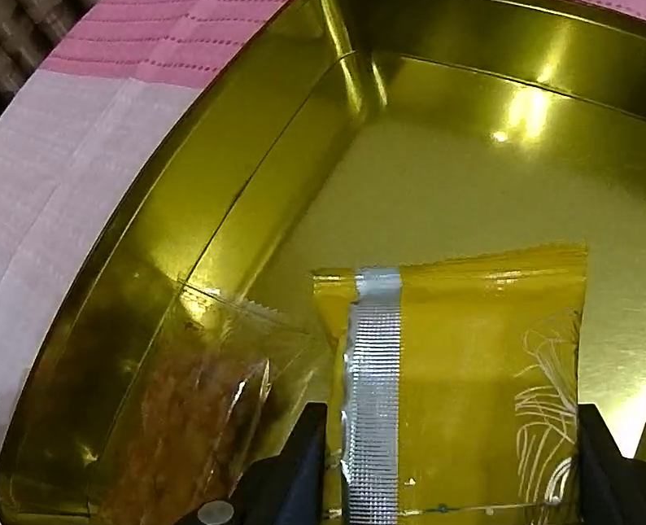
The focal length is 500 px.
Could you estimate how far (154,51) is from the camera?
28.3cm

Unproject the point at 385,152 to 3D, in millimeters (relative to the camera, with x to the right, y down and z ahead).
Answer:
(23, -42, 188)

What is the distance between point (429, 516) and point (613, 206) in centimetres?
12.2

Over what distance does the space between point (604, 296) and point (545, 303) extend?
0.048 m

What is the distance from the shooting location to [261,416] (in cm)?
15.3

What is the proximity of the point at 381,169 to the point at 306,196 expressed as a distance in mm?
30

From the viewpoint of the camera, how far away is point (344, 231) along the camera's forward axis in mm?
178

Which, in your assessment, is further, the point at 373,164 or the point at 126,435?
the point at 373,164

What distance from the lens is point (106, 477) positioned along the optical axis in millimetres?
162

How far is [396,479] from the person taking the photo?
0.318 feet

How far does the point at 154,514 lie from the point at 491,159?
16.7 centimetres

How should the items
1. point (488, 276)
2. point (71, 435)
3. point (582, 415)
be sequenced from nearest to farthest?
point (582, 415) < point (488, 276) < point (71, 435)

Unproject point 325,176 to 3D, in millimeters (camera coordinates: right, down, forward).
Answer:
(0, -33, 191)

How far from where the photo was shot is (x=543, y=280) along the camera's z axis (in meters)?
0.110

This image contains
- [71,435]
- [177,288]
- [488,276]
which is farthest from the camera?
[177,288]

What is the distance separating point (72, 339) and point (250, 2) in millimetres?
222

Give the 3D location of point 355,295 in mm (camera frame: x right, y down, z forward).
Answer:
(8, 8, 120)

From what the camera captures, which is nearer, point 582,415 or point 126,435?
point 582,415

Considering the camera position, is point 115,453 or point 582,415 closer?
point 582,415

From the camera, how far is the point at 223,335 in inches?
6.45

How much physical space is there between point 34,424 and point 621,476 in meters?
0.162

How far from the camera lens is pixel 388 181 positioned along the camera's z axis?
0.596ft

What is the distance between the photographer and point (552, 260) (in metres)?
0.112
